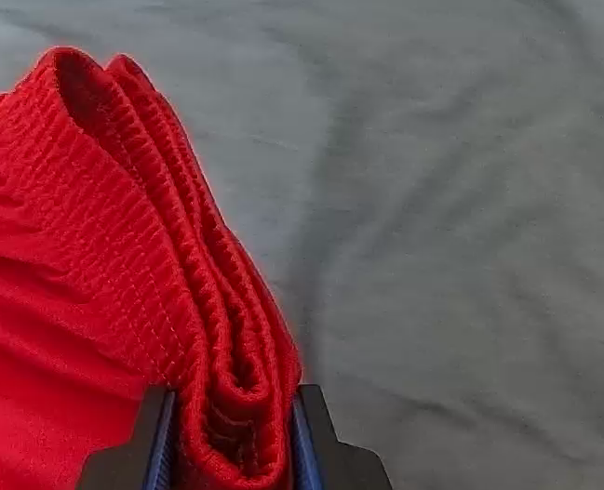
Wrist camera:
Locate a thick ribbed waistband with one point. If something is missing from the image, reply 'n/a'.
(167, 248)
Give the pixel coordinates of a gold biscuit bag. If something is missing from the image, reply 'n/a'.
n/a
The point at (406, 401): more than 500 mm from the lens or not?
no
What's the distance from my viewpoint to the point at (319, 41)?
about 421 mm
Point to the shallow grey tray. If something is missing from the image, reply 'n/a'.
n/a
